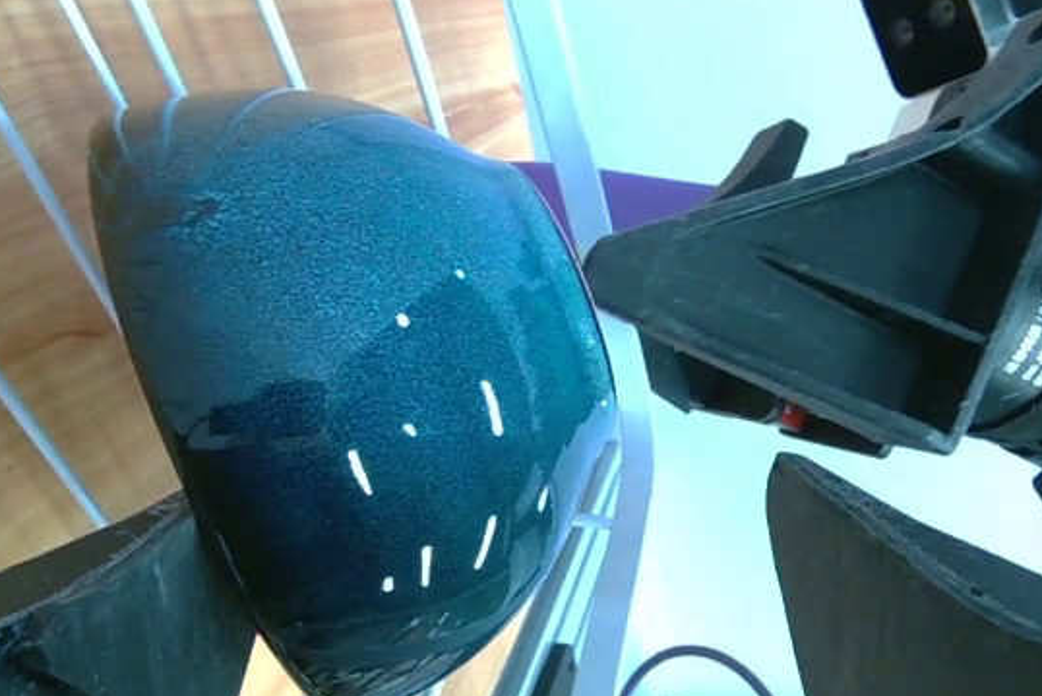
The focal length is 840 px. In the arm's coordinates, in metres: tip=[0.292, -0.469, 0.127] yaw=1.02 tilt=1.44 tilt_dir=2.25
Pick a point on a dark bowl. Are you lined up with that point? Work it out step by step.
Dark bowl: pixel (367, 346)
Spot straight below the gripper: (526, 471)
Gap right in the picture ~ -0.045 m
Gap up in the picture ~ 0.009 m
Picture right, in the arm's axes = (cos(yaw), sin(yaw)) = (cos(1.02), sin(1.02)) = (0.523, 0.852)
Picture up, in the arm's axes = (-sin(yaw), cos(yaw)) = (-0.852, 0.523)
Move = gap right * picture right + gap up * picture up = -0.045 * (0.523, 0.852) + 0.009 * (-0.852, 0.523) = (-0.031, -0.034) m
Goal = tip + move = (0.292, -0.469) + (-0.031, -0.034) = (0.261, -0.503) m
Length of the move = sqrt((-0.031)**2 + (-0.034)**2) = 0.046 m
Lined up (within 0.02 m)? 0.046 >= 0.02, so no
